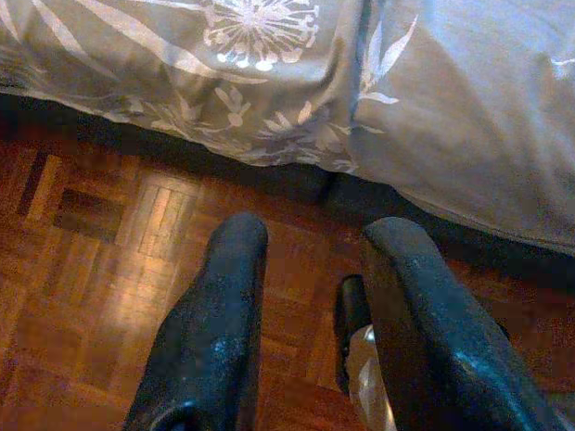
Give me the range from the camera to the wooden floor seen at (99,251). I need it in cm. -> Around 68.9 cm.
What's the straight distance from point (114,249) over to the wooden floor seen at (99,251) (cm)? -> 2.8 cm
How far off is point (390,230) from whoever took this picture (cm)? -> It's 9.2 cm away.
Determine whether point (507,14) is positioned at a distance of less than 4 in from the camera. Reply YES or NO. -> NO
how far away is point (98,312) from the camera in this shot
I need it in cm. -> 68.0 cm or so.
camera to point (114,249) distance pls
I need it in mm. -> Somewhere near 690 mm.
